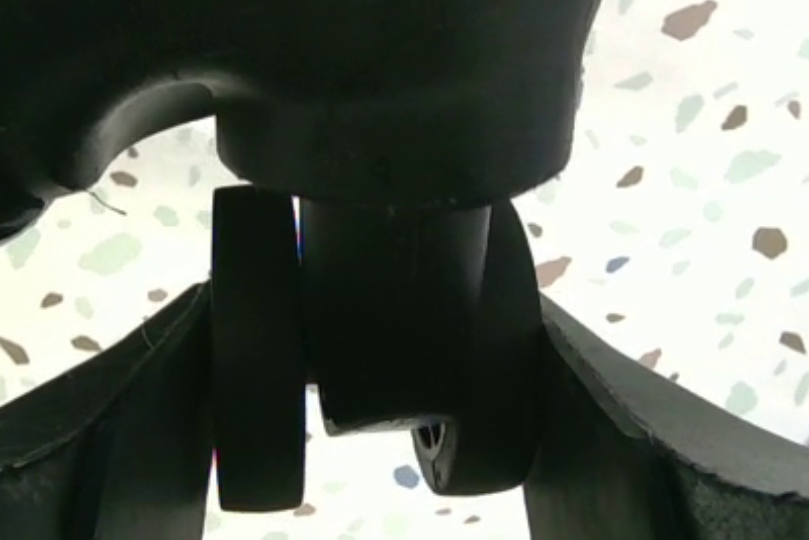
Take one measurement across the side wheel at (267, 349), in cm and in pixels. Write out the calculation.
Actual span: about 1.3 cm
Edges: (211, 349), (304, 349)
Apparent span = 304 - 211 = 93 px
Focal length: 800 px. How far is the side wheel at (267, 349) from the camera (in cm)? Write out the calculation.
Distance = focal length * actual span / apparent span = 800 * 1.3 / 93 = 11.2 cm
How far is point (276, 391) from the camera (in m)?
0.114
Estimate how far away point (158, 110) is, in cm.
9.8
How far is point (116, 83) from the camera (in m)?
0.089
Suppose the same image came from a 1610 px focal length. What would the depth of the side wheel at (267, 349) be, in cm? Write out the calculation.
Distance = focal length * actual span / apparent span = 1610 * 1.3 / 93 = 22.5 cm
